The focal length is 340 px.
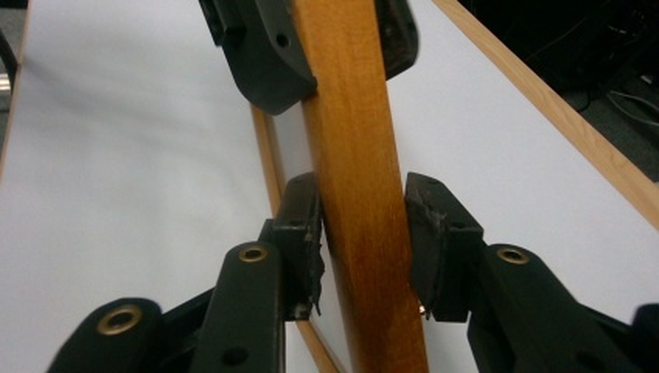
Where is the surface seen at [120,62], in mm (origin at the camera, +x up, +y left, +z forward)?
(120, 203, 326)

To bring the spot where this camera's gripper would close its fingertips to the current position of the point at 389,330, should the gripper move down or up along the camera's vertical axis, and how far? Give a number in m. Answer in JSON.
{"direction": "down", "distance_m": 0.033}

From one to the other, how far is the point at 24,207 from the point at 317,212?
24.6 centimetres

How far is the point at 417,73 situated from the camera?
0.39 meters

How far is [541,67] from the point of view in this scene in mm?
1407

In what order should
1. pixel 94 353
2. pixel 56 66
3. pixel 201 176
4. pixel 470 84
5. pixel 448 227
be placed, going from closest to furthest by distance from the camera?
1. pixel 94 353
2. pixel 448 227
3. pixel 201 176
4. pixel 56 66
5. pixel 470 84

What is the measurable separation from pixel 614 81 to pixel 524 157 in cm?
155.6

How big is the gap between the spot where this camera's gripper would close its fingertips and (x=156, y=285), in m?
0.16

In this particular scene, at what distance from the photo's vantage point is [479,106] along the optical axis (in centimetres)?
37.1

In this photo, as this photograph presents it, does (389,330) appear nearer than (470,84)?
Yes

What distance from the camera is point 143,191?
24.8 cm

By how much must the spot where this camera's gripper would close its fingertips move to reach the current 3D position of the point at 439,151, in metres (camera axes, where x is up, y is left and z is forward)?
(0.039, -0.096, 0.208)

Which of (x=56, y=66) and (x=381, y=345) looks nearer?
(x=381, y=345)

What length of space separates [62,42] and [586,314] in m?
0.44

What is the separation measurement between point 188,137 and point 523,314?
0.28m

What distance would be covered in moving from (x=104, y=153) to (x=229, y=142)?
3.72 inches

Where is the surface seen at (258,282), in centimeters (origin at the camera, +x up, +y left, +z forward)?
(-1.8, 1.3, 6.2)

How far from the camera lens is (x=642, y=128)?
1.56m

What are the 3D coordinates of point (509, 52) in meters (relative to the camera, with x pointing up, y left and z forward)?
(0.195, -0.262, 0.488)

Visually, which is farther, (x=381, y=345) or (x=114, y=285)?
(x=114, y=285)

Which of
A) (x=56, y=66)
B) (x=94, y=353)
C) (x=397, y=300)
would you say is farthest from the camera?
(x=56, y=66)

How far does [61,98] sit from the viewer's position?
0.29 meters

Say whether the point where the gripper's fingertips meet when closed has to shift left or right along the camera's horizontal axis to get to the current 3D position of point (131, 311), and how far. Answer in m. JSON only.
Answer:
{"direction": "left", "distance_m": 0.043}

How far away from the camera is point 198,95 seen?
12.44 inches

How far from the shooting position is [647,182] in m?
0.37

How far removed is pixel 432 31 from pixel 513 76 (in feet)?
0.41

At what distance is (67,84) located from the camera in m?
0.30
